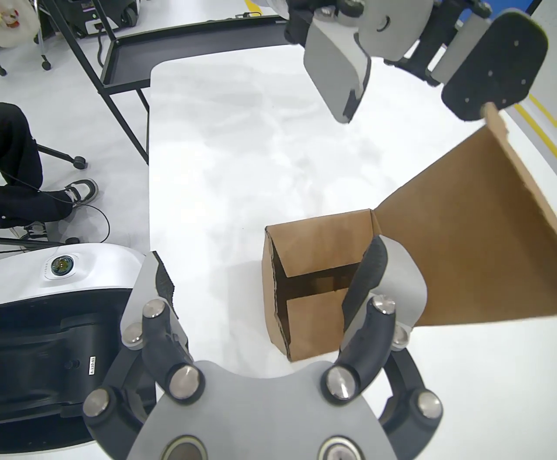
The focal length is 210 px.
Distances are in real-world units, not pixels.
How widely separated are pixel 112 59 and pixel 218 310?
102.2cm

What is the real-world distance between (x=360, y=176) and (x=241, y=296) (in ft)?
0.674

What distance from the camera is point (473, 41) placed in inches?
3.82

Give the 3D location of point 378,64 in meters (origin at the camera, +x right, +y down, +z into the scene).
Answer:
(0.204, -0.313, 0.362)

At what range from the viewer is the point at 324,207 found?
0.815 feet

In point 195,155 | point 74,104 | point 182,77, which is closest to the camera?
point 195,155

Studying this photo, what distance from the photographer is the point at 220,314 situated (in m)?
0.204

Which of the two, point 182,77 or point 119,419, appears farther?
point 182,77

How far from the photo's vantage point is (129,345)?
3.01 inches

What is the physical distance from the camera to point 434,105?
1.060 feet

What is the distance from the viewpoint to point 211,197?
251 mm

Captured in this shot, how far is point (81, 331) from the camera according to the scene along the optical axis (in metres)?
0.503

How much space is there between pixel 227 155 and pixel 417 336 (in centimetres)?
29.2

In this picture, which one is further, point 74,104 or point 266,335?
point 74,104

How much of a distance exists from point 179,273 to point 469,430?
0.309m

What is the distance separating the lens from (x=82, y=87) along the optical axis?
1205 mm

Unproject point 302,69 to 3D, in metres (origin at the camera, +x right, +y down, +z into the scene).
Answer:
(0.059, -0.284, 0.348)

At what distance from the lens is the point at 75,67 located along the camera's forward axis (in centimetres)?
129.2

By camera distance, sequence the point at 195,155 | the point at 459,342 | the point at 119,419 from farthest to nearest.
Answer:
1. the point at 195,155
2. the point at 459,342
3. the point at 119,419

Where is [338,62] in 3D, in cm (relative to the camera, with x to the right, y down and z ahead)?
(2.7, -6.6, 7.7)

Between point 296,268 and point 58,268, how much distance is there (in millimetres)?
568

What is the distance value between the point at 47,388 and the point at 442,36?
81.7 centimetres

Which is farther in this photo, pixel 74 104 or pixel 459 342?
pixel 74 104
